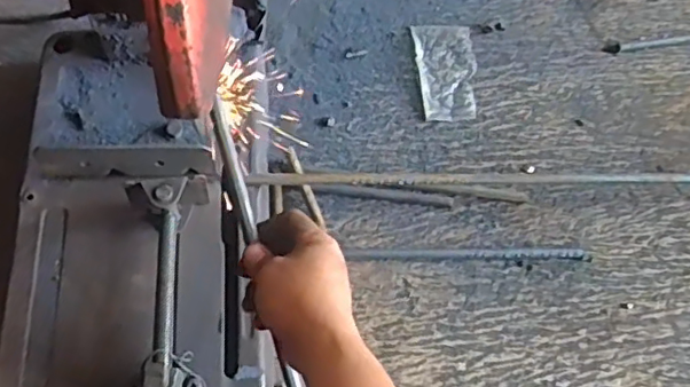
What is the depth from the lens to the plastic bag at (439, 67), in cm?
87.5
